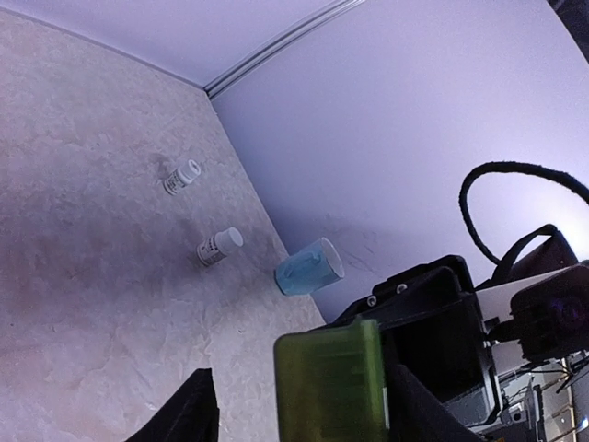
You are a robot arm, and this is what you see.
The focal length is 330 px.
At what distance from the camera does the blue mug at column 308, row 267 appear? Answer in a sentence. It's 0.561 m away.
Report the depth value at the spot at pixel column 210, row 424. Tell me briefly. 0.086 m.
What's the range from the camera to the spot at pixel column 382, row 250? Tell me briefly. Close to 0.729 m.
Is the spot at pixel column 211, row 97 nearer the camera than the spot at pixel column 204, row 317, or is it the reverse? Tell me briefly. Going with the spot at pixel column 204, row 317.
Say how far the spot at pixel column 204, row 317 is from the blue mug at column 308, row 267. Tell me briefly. About 0.231 m apart.
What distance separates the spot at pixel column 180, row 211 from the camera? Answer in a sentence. The spot at pixel column 180, row 211 sits about 0.440 m away.
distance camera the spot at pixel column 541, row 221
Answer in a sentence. The spot at pixel column 541, row 221 sits about 0.604 m away.
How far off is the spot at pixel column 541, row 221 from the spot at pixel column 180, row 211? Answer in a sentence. They're about 0.750 m apart.
